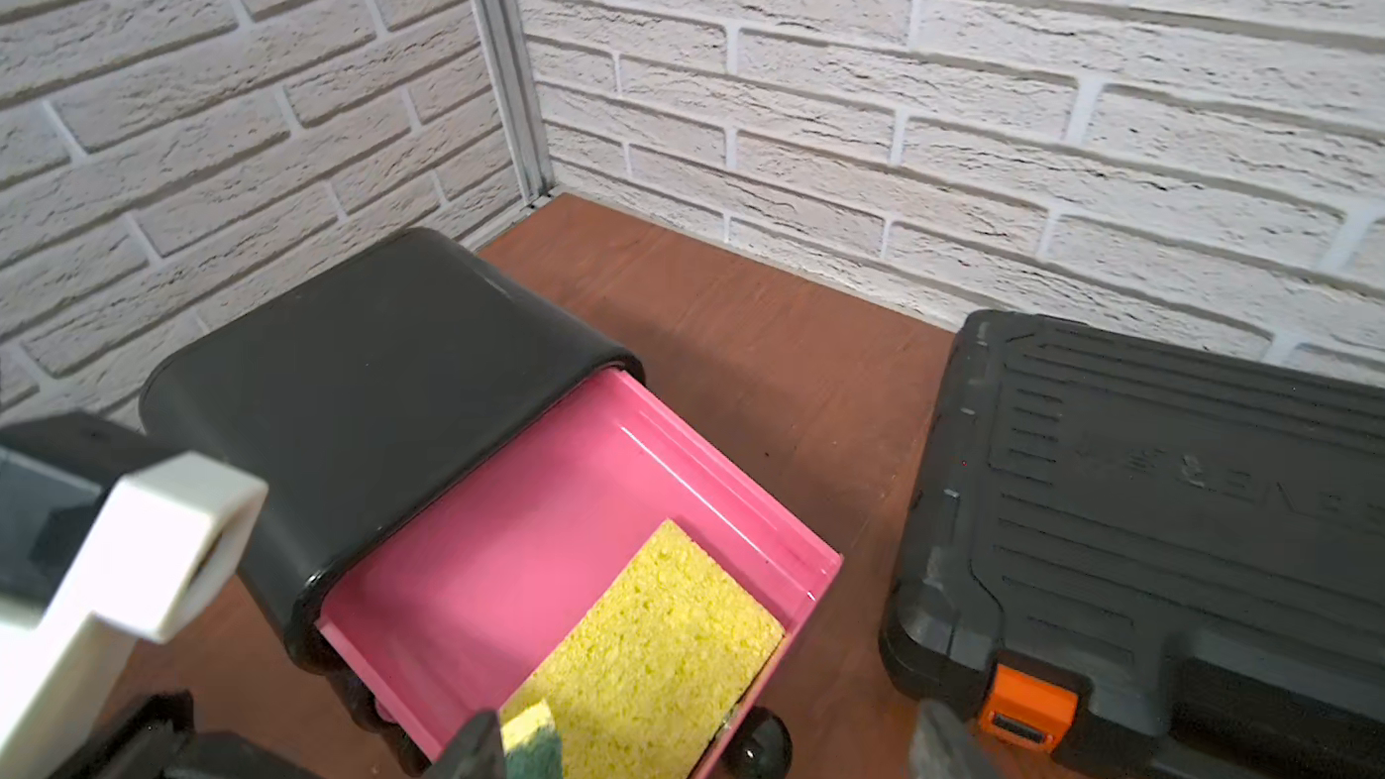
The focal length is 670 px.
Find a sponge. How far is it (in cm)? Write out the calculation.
Pixel: (642, 684)
Endpoints: (573, 630), (707, 746)
Span in pixels = √((707 − 573)² + (746 − 630)²) = 177 px
Physical span ≈ 7.3 cm
Depth = focal length × physical span ÷ span in pixels = 670 × 7.3 ÷ 177 = 27.6 cm
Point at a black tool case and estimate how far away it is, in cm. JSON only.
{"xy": [1349, 602], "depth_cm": 32.9}
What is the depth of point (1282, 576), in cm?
34.0
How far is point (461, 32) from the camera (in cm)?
75.9
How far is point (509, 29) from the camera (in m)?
0.776
